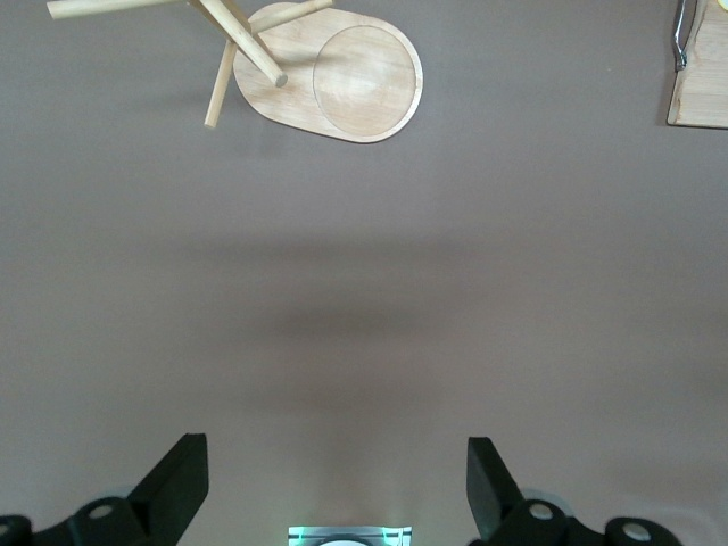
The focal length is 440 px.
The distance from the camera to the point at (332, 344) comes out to 605 mm.
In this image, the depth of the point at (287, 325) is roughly 595 mm.
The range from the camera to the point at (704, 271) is 602 mm.
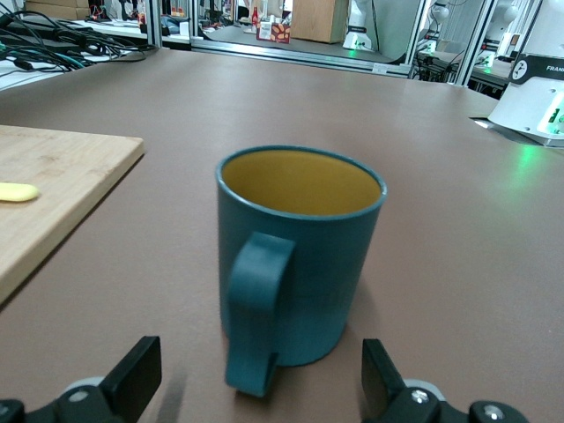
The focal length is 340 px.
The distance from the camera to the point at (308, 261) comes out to 141 mm.
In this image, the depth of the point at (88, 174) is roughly 308 mm.
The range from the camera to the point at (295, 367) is 182 mm.
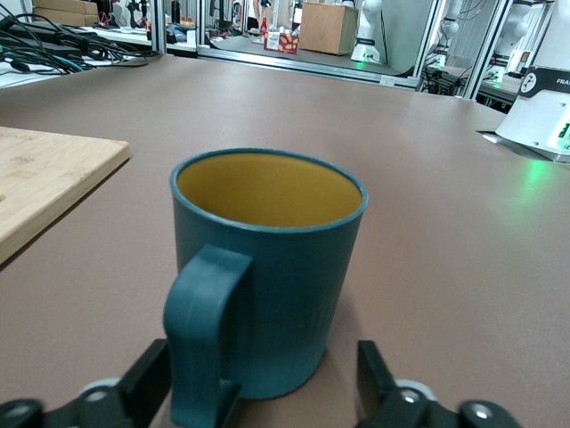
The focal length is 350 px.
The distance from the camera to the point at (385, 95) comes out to 1116 mm.
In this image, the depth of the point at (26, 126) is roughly 433 mm.
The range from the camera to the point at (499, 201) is 427 mm.
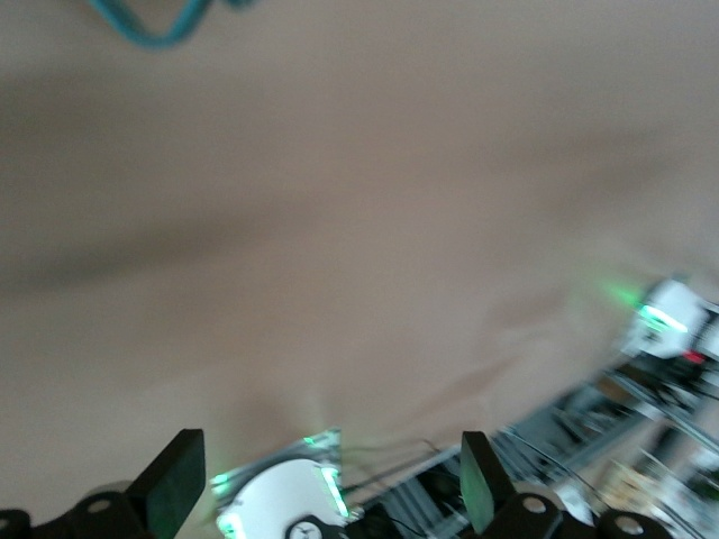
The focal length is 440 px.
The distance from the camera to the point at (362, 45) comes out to 410 mm.
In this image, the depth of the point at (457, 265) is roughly 643 mm.
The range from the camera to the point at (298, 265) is 494 mm.
